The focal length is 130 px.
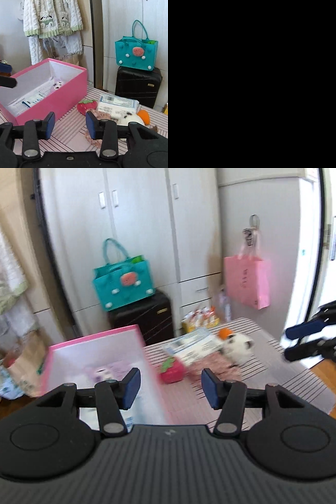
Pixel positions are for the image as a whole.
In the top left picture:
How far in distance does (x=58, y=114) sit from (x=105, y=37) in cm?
90.3

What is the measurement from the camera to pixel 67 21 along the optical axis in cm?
113.1

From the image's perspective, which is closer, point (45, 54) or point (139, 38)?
point (139, 38)

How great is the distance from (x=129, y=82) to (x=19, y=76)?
0.742m

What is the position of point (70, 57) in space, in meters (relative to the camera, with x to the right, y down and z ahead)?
(-0.136, -0.262, 1.296)

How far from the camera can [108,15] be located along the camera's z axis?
966 millimetres

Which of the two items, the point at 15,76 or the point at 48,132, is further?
the point at 15,76

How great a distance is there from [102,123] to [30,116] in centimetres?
22.8

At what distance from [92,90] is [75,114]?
5.47 inches

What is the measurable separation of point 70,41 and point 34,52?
1.349ft

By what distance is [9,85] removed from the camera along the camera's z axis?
0.609 feet

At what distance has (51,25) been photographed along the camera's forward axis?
0.992 metres

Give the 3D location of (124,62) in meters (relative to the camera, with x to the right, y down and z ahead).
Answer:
(0.293, -0.155, 0.925)

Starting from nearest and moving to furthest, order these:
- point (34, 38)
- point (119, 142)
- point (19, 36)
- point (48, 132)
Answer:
point (48, 132)
point (119, 142)
point (34, 38)
point (19, 36)

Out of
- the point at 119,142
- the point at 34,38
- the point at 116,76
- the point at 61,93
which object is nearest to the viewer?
the point at 119,142

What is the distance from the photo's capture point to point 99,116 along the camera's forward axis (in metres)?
0.334

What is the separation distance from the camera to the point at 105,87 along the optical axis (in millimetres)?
1361

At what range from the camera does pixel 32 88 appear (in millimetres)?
510

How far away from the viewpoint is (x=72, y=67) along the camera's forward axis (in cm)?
46.8

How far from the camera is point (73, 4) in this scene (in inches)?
40.74

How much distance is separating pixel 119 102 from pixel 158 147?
1.218ft

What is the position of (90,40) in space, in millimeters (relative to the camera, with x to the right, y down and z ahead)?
(75, -437, 1299)

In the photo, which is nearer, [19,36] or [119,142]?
[119,142]
